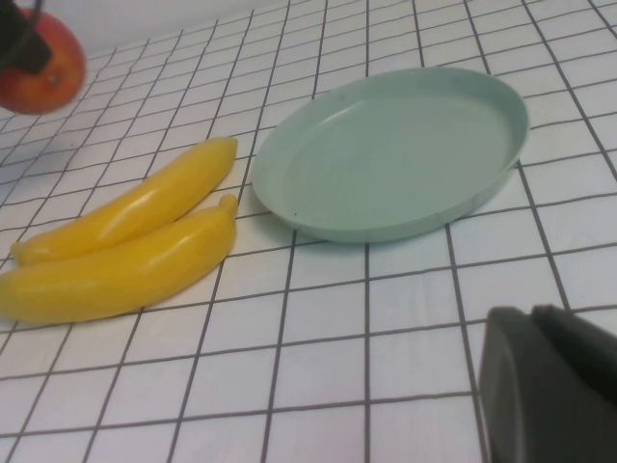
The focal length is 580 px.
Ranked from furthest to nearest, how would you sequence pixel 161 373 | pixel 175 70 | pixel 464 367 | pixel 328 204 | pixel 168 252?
pixel 175 70 > pixel 328 204 > pixel 168 252 > pixel 161 373 > pixel 464 367

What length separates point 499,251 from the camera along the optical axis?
31.9cm

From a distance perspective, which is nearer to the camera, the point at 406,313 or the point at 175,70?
the point at 406,313

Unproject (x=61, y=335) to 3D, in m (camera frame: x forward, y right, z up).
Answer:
(0.379, -0.157, -0.059)

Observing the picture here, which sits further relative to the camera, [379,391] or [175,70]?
[175,70]

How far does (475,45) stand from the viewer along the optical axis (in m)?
0.492

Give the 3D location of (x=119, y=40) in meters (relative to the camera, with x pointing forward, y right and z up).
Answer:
(0.760, -0.241, 0.262)

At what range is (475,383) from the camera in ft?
0.365

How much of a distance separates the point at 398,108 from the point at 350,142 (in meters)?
0.049

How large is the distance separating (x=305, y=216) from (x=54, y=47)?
0.203 m

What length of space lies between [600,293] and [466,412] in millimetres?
89

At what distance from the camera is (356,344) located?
30.3 centimetres

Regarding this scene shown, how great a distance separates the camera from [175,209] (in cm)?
41.7

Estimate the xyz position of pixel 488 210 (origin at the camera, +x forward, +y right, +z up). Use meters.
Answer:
(0.343, 0.107, 0.019)

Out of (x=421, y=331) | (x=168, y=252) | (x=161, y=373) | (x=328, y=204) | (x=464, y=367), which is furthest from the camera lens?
(x=328, y=204)

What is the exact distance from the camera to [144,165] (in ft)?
1.678

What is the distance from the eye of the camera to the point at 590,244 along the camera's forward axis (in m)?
0.304

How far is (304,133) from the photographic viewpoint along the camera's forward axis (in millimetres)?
454

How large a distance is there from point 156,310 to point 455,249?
186mm

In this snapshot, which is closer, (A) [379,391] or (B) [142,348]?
(A) [379,391]

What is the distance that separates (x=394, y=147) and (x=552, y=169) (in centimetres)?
10.7

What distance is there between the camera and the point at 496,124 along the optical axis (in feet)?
1.295

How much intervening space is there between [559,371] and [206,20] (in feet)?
2.379
